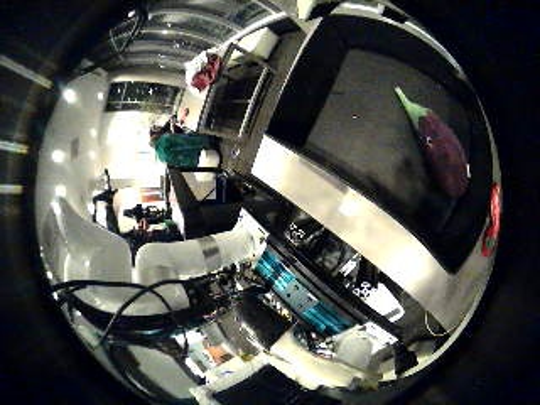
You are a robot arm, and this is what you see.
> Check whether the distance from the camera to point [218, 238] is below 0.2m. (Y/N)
N
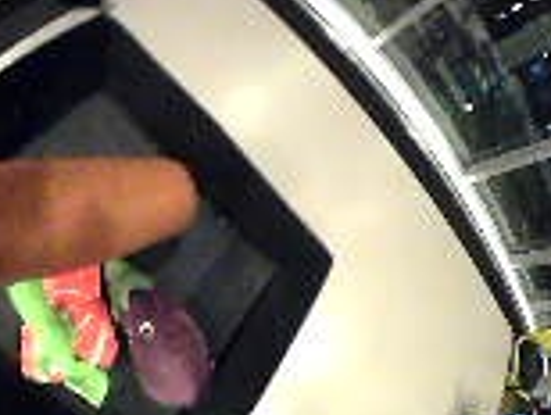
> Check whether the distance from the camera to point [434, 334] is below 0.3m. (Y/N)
N
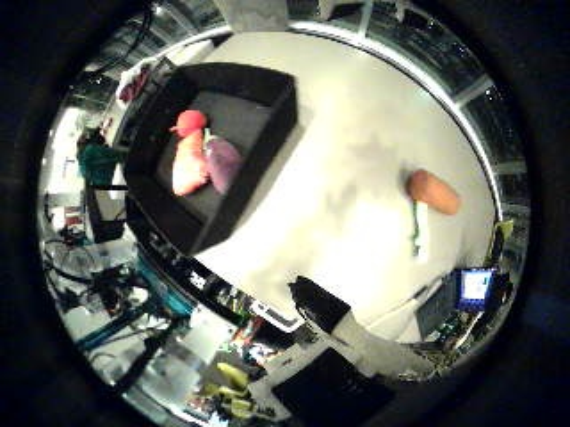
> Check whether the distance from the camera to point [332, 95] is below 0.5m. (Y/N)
Y
